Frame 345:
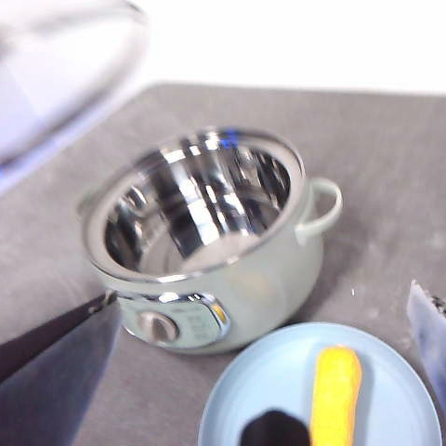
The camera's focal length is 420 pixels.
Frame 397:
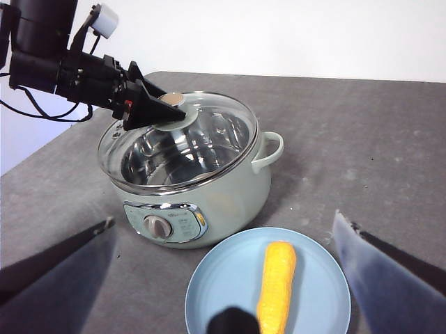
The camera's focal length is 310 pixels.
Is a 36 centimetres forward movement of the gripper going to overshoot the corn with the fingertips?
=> Yes
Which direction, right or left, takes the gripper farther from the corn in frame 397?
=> left
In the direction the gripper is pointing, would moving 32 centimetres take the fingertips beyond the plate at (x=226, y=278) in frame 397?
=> Yes
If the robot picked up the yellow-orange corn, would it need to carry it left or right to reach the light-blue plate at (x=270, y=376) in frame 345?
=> left
